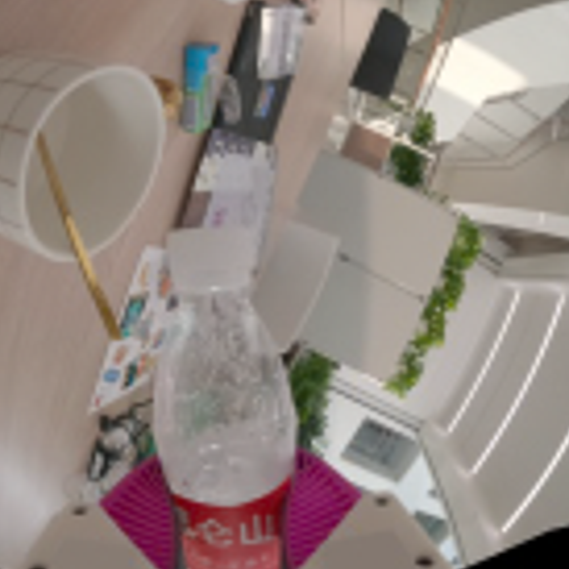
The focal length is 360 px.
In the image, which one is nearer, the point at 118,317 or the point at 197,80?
the point at 197,80

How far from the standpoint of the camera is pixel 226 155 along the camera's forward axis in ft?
1.276

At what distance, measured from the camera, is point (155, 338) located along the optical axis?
45.9cm

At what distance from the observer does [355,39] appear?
79.5cm

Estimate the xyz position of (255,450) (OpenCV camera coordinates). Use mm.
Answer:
(-7, 48, 98)

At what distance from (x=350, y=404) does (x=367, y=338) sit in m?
3.623

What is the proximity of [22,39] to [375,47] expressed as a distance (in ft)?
4.877

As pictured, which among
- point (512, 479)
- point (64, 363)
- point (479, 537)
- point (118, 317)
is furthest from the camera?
point (512, 479)

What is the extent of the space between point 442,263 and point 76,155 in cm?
293.9

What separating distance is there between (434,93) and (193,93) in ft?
17.250

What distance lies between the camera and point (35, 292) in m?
0.206

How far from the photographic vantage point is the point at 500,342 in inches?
220.63

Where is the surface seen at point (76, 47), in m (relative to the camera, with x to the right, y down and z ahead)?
(-0.109, -0.137, 0.145)

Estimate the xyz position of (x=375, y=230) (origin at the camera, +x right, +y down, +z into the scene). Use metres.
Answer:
(0.735, -0.431, 2.812)

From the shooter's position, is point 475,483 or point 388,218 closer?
point 388,218

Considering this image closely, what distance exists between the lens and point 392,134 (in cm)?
301.6

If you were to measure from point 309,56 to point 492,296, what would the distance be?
21.534 feet

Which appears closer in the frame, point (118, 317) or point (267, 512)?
point (267, 512)

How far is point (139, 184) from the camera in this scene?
0.159m

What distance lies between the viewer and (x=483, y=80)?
136.54 inches

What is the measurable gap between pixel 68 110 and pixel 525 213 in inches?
228.81

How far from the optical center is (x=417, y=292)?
2767mm

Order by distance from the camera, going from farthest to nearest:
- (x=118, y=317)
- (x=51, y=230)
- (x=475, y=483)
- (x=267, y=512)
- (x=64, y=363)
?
(x=475, y=483), (x=118, y=317), (x=64, y=363), (x=51, y=230), (x=267, y=512)
